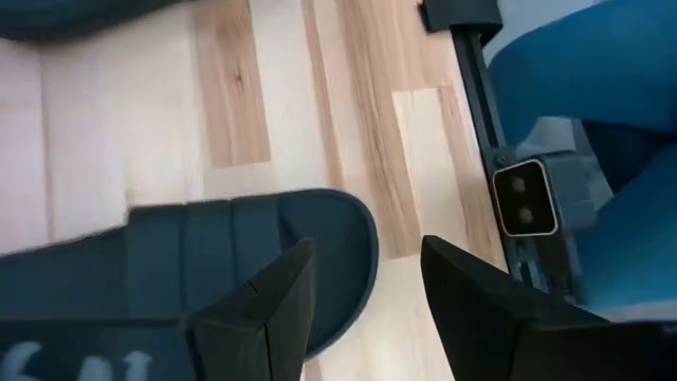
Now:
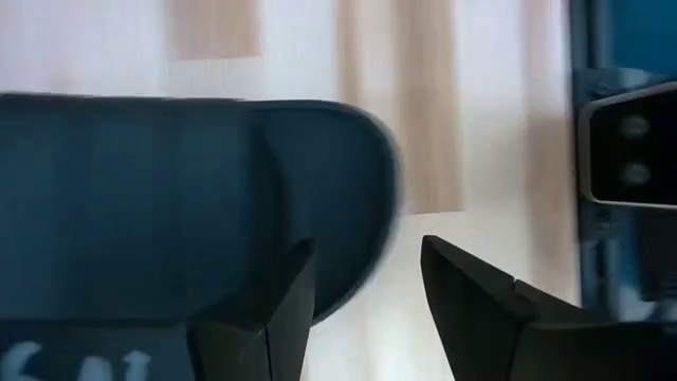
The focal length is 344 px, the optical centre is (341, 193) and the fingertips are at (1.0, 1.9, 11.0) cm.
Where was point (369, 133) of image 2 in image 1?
[352, 205]
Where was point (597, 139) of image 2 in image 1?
[502, 194]
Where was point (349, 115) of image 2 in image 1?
[337, 195]
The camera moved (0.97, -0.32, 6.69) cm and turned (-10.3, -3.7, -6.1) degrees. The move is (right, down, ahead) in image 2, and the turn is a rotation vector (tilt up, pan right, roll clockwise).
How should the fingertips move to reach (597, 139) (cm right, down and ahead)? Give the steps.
In image 1: (502, 194)
Lens distortion: small
With the camera's turn undone = (502, 194) rotated by (10.3, 3.7, 6.1) degrees = (534, 150)
Shift in x = 534 − 597 = -63 px
Pixels from centre = 534 − 341 = 193 px
Depth = (focal length × move right − pixels from centre × move ahead) ÷ shift = (344 × 0.97 − 193 × 6.69) ÷ (-63) = (333.68 − 1291.17) ÷ (-63) = -957.49 ÷ (-63) = 15.2 cm
Right of the camera ≈ 11.5 cm
Down from the camera ≈ -2.5 cm
From the fingertips = (right, down, depth) − fingertips = (11.5, -2.5, 15.2) − (1.0, 1.9, 11.0) = (10.5, -4.4, 4.2) cm
Between the fingers? no
